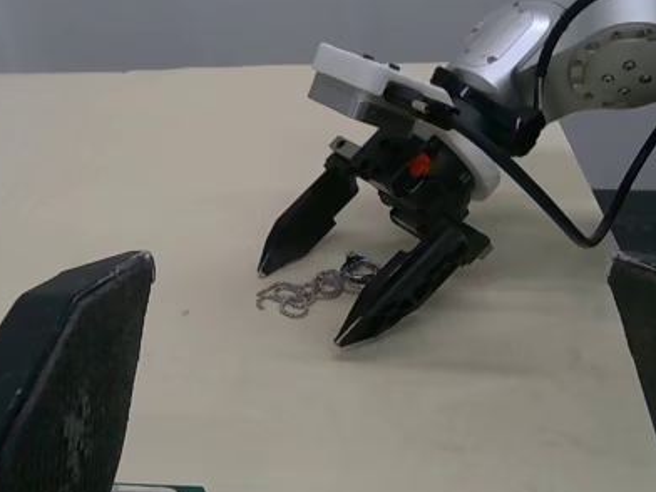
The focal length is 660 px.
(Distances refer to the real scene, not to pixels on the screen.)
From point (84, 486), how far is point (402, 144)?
270mm

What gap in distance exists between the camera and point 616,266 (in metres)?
0.100

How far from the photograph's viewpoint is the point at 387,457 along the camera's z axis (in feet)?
0.893

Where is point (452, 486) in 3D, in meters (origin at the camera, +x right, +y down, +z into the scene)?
(0.048, 0.093, 0.260)

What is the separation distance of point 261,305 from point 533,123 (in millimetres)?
169

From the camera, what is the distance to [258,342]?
1.086 ft

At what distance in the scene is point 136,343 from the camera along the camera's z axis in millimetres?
96

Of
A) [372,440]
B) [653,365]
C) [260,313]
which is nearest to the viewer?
[653,365]

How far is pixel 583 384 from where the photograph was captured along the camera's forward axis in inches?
11.77

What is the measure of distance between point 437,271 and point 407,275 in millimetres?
15

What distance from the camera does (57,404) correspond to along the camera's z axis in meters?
0.067

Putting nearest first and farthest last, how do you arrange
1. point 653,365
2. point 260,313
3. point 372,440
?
point 653,365 < point 372,440 < point 260,313

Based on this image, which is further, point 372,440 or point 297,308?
point 297,308

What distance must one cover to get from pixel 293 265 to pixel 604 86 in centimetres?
19.1

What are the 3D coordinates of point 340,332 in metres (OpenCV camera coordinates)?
(0.006, 0.042, 0.323)

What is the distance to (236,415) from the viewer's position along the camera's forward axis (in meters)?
0.293

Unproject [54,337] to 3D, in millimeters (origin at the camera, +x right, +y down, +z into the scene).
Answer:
(-29, 10, 70)

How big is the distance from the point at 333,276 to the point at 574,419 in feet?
0.478

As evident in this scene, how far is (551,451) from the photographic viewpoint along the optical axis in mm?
271

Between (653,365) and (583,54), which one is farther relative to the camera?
(583,54)

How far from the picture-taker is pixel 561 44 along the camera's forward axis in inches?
12.32
